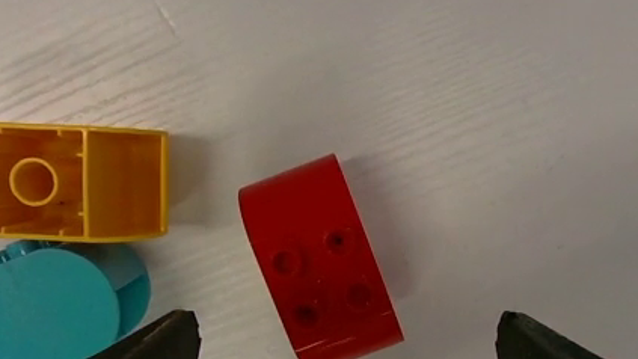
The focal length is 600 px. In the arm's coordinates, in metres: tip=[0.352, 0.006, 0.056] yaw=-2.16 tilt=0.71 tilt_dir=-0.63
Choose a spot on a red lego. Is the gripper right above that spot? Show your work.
Red lego: at (300, 220)
Where the gripper would land: (343, 307)
Offset right in the image ≈ -0.011 m
Offset up in the image ≈ 0.024 m
Image right, in the arm's axes = (cos(yaw), sin(yaw)) = (cos(-2.16), sin(-2.16)) = (-0.556, -0.831)
Image up, in the arm's axes = (-sin(yaw), cos(yaw)) = (0.831, -0.556)
Move = offset right × image right + offset up × image up = -0.011 × (-0.556, -0.831) + 0.024 × (0.831, -0.556) = (0.026, -0.004) m
Target = tip + move = (0.352, 0.006) + (0.026, -0.004) = (0.378, 0.002) m
Length of the move = √(0.026² + (-0.004)²) = 0.026 m
Lined up (within 0.02 m)? 0.026 ≥ 0.02, so no
